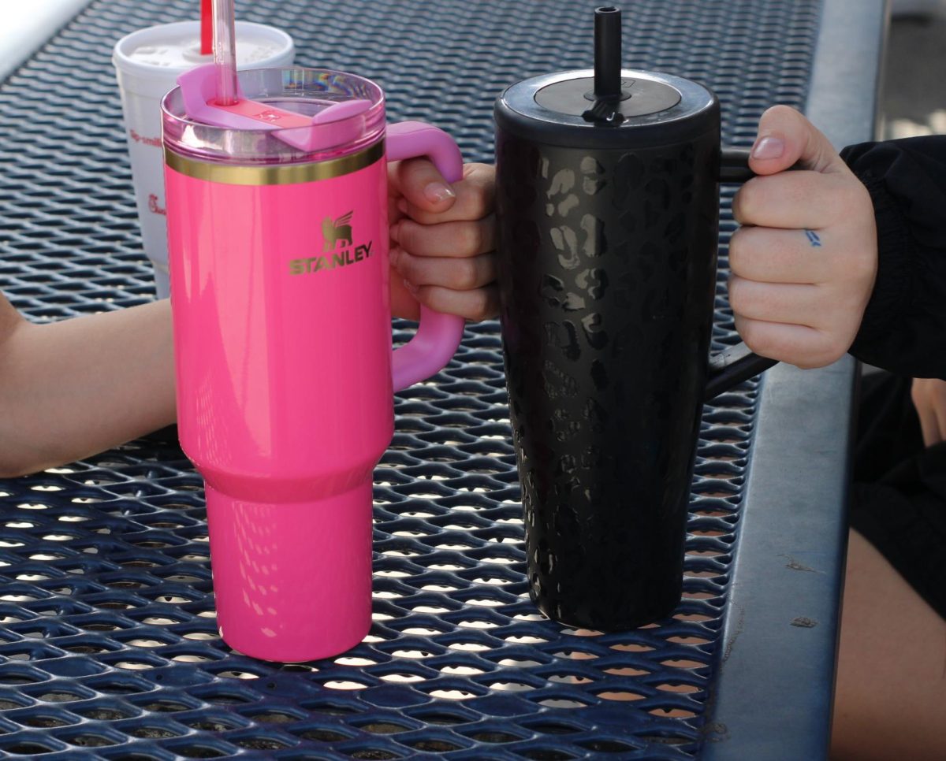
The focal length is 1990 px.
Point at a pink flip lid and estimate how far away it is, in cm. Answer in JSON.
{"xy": [271, 116], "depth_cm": 88.6}
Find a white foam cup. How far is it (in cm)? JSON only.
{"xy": [142, 108], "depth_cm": 117.1}
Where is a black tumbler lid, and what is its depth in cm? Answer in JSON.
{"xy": [607, 102], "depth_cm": 91.4}
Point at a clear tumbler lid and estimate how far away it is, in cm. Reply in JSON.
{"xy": [285, 98], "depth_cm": 94.3}
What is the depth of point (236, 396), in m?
0.905
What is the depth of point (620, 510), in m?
0.967
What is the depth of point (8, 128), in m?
1.572
